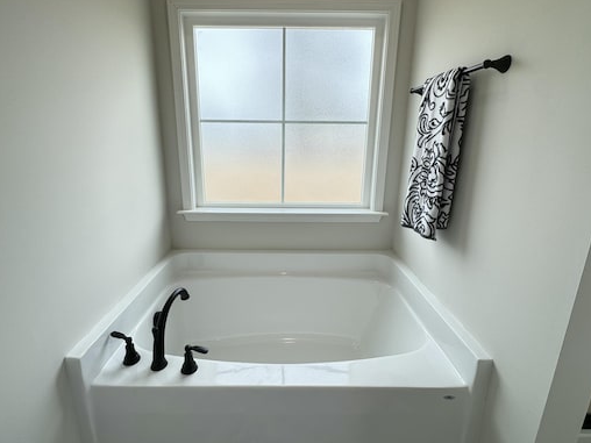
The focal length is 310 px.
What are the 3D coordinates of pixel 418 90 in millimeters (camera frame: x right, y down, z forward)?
(568, -615, 1439)

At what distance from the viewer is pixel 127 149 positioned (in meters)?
1.37

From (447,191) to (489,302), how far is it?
0.42 meters

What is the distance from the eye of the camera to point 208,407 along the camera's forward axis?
1.11 metres

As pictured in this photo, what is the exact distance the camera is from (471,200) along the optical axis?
115cm

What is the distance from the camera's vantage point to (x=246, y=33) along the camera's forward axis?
1.68m

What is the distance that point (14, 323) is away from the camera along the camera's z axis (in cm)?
82

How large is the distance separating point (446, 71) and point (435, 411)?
1286mm

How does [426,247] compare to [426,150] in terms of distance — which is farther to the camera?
[426,247]

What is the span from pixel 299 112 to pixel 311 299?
1144 millimetres

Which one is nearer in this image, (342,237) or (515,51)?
(515,51)

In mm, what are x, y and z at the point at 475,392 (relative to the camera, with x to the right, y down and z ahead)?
(610, 579, 1102)

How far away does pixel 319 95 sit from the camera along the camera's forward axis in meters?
1.79

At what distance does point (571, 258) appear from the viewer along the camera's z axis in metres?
0.77

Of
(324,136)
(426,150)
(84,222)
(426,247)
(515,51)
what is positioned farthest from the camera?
(324,136)

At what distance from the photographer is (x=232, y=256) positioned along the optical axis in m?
1.95

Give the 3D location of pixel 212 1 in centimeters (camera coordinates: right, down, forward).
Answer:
(-43, -113, 153)

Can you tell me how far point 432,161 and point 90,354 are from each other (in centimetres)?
145

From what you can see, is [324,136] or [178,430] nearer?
[178,430]

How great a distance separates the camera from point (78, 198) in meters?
1.06

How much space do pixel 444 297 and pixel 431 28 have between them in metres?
1.23

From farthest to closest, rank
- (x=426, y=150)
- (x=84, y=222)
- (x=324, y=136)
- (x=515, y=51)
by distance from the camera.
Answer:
(x=324, y=136)
(x=426, y=150)
(x=84, y=222)
(x=515, y=51)

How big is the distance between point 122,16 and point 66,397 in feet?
4.90
